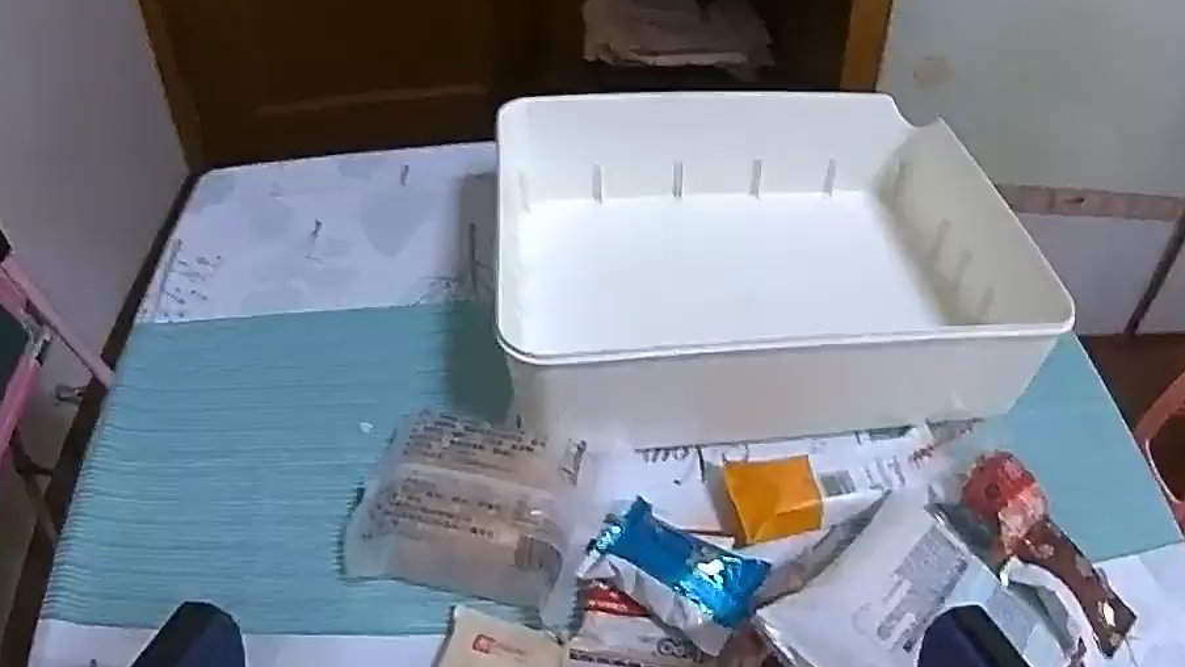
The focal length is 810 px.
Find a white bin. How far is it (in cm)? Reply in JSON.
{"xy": [711, 267], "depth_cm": 54.6}
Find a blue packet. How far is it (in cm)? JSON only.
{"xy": [683, 580], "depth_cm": 34.6}
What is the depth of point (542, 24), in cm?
157.0
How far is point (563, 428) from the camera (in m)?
0.42
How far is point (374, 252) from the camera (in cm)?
56.5
